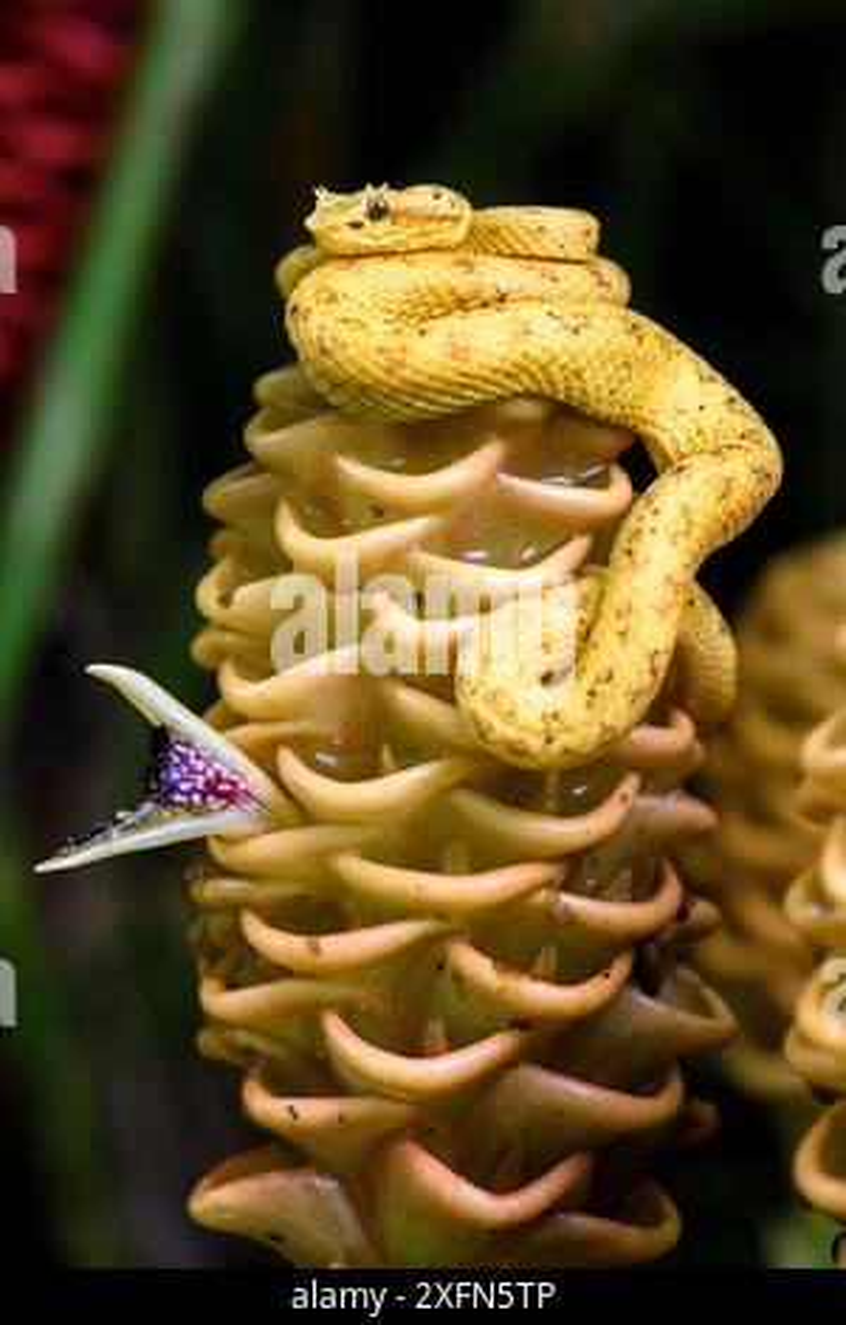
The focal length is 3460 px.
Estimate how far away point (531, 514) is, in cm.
51.6
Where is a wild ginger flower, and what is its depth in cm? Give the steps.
Location: (179, 785)
Edges: (38, 866), (249, 759)
Size in pixels = sqrt((249 - 38)**2 + (866 - 759)**2) = 237 px
True size ~ 3.6 cm
Distance = focal length * true size / size in pixels = 3460 * 3.6 / 237 = 52.6 cm
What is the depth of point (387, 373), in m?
0.51
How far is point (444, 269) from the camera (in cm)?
52.4
